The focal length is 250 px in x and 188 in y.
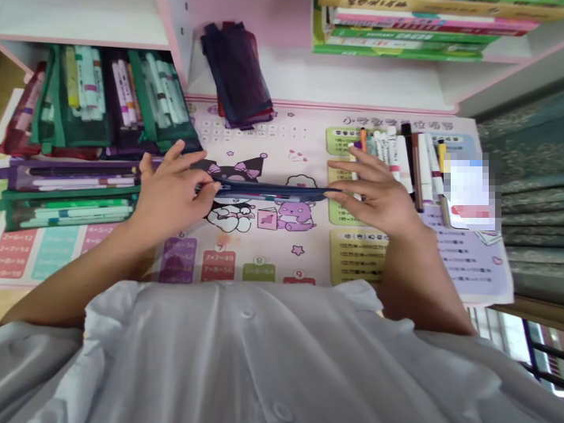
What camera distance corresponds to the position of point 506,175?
1.082 metres

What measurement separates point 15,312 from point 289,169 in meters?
0.412

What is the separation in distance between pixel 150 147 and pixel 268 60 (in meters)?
0.317

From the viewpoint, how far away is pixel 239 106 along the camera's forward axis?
1.184 ft

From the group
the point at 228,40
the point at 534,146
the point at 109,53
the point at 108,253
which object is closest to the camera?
the point at 108,253

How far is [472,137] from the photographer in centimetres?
49.8

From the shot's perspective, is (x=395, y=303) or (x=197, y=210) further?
(x=395, y=303)

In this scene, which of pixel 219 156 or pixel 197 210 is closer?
pixel 197 210

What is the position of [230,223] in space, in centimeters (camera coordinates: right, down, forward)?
(-8.0, 2.4, 37.2)

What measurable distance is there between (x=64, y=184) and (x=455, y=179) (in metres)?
0.595

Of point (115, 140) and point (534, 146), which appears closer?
point (115, 140)

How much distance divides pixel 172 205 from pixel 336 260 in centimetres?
27.8

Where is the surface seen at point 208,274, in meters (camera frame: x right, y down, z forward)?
(-0.107, 0.119, 0.358)

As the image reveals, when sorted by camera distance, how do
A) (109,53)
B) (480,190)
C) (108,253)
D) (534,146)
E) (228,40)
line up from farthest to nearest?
1. (534,146)
2. (480,190)
3. (228,40)
4. (109,53)
5. (108,253)

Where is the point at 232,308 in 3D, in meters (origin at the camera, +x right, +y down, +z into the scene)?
(-0.046, 0.113, 0.231)

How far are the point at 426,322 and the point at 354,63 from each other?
1.816 feet

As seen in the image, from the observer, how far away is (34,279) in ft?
0.960

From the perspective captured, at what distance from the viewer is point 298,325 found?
0.743ft

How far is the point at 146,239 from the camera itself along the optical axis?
9.03 inches

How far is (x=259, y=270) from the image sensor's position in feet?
1.243

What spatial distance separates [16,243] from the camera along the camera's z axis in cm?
28.8

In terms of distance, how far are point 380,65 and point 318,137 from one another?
24.5cm

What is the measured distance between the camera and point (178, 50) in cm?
29.0
